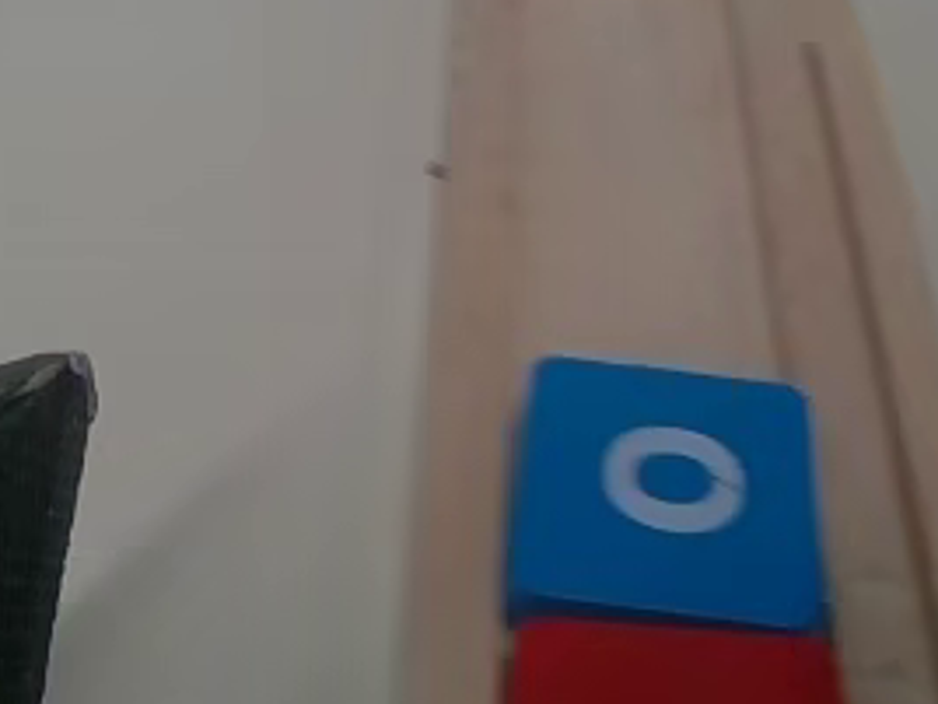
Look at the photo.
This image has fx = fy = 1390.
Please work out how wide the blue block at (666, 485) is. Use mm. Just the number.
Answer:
28
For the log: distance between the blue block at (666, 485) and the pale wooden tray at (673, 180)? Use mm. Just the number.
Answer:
59
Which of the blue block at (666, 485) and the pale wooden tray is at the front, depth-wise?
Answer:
blue block
